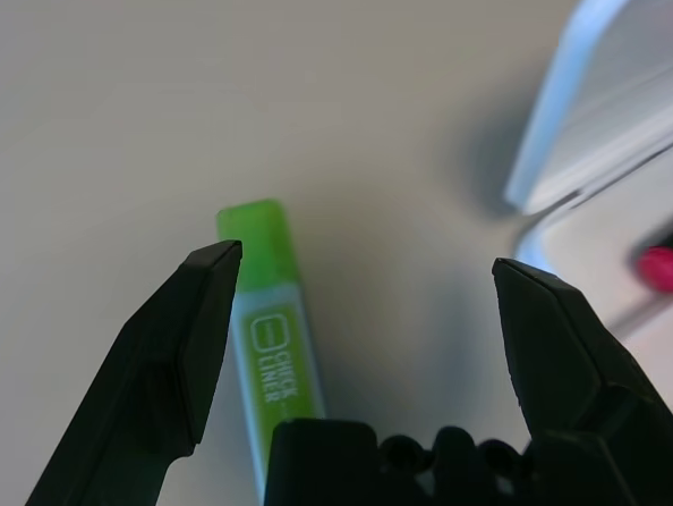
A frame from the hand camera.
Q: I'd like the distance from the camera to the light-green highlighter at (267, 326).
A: From the lens, the light-green highlighter at (267, 326) is about 14.9 cm away.
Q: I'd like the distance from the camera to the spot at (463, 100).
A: From the lens, the spot at (463, 100) is about 19.0 cm away.
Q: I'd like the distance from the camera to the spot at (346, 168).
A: From the lens, the spot at (346, 168) is about 18.3 cm away.
